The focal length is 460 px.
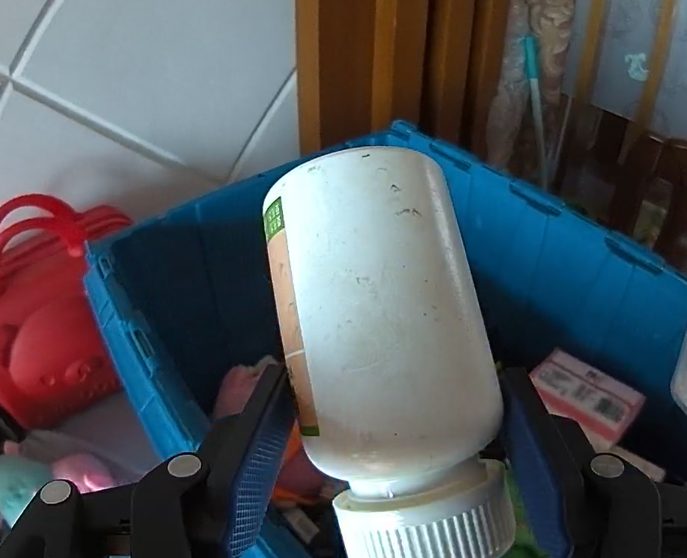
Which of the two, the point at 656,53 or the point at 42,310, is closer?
the point at 42,310

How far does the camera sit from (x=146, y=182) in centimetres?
67.5

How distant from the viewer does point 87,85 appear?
1.728 ft

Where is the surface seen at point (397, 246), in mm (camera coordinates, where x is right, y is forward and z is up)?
(11, 97, 7)

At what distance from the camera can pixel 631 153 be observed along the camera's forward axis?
92.4cm

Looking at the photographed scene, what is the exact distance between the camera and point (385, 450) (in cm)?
8.8

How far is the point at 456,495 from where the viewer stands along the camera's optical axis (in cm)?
8.6

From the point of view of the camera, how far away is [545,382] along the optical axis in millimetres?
424

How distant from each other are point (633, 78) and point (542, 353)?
3.591 feet

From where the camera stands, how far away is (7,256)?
1.586ft

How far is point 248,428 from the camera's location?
0.09 m

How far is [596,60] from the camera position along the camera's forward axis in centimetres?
114.4

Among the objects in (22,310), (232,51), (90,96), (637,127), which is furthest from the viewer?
(637,127)

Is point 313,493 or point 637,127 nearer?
point 313,493

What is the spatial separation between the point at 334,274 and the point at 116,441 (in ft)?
1.98

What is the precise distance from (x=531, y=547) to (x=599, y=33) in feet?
4.49

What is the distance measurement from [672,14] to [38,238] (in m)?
1.50

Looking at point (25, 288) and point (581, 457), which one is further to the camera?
point (25, 288)

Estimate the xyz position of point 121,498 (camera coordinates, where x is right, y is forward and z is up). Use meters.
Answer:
(-0.043, 0.073, -0.041)

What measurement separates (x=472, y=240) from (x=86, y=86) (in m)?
0.56

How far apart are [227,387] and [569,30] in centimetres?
113.5

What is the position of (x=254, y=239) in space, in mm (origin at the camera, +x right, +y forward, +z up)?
(-101, 518, 44)

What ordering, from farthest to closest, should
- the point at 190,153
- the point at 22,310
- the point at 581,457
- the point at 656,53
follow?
1. the point at 656,53
2. the point at 190,153
3. the point at 22,310
4. the point at 581,457
